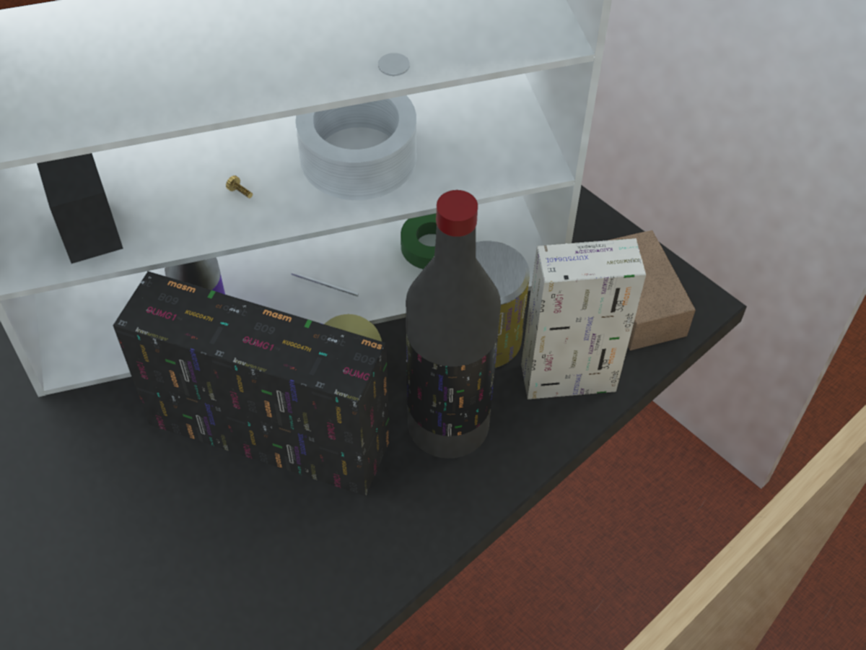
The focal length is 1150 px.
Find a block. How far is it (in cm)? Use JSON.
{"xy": [79, 206], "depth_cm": 93.4}
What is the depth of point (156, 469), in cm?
103.9
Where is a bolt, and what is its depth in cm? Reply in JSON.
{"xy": [236, 185], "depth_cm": 102.1}
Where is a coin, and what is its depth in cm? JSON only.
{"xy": [393, 64], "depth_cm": 91.1}
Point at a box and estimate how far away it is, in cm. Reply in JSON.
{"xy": [580, 316], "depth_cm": 98.5}
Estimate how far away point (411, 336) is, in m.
0.927
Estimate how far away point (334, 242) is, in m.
1.187
